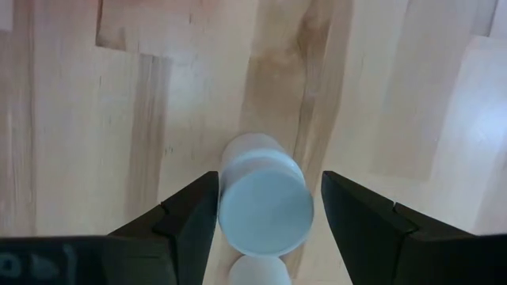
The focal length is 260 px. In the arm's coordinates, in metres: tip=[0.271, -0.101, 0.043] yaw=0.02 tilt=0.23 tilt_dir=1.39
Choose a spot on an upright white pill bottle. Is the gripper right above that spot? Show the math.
Upright white pill bottle: pixel (265, 201)
Going straight down, the gripper lands at: (276, 185)
Gap right in the picture ≈ -0.006 m
Gap up in the picture ≈ -0.002 m
Picture right, in the arm's axes = (cos(yaw), sin(yaw)) = (cos(0.02), sin(0.02)) = (1.000, 0.020)
Picture up, in the arm's axes = (-sin(yaw), cos(yaw)) = (-0.020, 1.000)
Move = gap right × picture right + gap up × picture up = -0.006 × (1.000, 0.020) + (-0.002) × (-0.020, 1.000) = (-0.006, -0.002) m
New position = tip + move = (0.271, -0.101) + (-0.006, -0.002) = (0.265, -0.103) m
Distance to move = √((-0.006)² + (-0.002)²) = 0.006 m
Lined up (within 0.02 m)? 0.006 < 0.02, so yes
